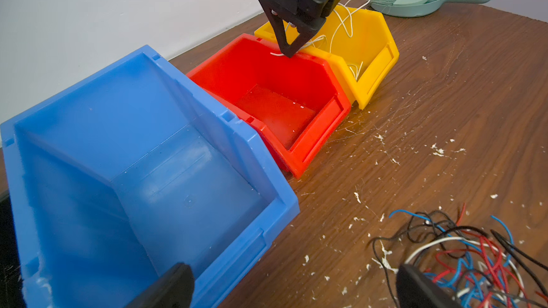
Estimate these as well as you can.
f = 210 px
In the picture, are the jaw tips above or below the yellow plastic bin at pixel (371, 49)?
below
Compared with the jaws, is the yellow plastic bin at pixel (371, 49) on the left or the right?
right
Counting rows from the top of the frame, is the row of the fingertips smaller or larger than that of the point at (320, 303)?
smaller
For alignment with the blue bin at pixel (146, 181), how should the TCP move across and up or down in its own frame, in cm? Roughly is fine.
left 19 cm; down 8 cm
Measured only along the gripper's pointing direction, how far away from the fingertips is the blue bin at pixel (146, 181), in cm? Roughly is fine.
17 cm
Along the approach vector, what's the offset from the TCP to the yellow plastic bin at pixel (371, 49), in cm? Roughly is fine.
30 cm
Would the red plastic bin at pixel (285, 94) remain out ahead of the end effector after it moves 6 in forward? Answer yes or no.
yes
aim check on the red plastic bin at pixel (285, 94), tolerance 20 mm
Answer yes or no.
yes
